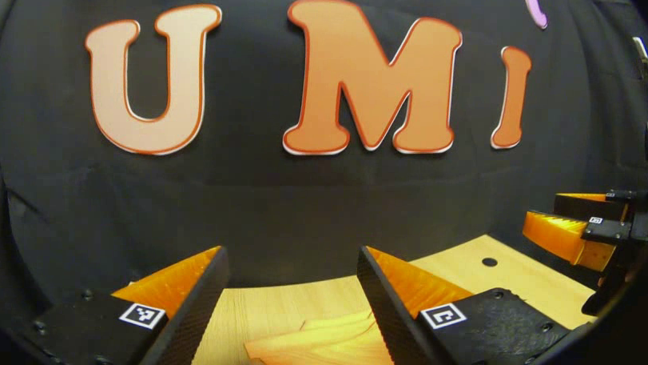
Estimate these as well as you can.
1. is the spot at <506, 134> nearer to camera compared to the spot at <476, 230>
Return a boolean.
true
2. What is the depth value of the spot at <308, 90>? Measure in inches. Round it. Just the number.
17
3. How far apart are the spot at <141, 306> and the spot at <308, 90> in real space, point to point? Measure in inches. Round it. Just the number.
17
4. How far does the camera sit from the spot at <171, 290>? Measure in inches. Round it. Just the number.
3
5. What's the z-distance of the spot at <245, 241> from the camera? Measure in inches. Round it. Just the number.
21
6. How far off is the spot at <315, 210> from whoever took this picture? Measure in inches. Round it. Just the number.
22
7. What distance is there between the spot at <245, 241> and the spot at <171, 290>? Measure in inches. Round it. Just the number.
18
8. Does the spot at <141, 306> lie beyond 1 inch of the camera? Return a boolean.
true
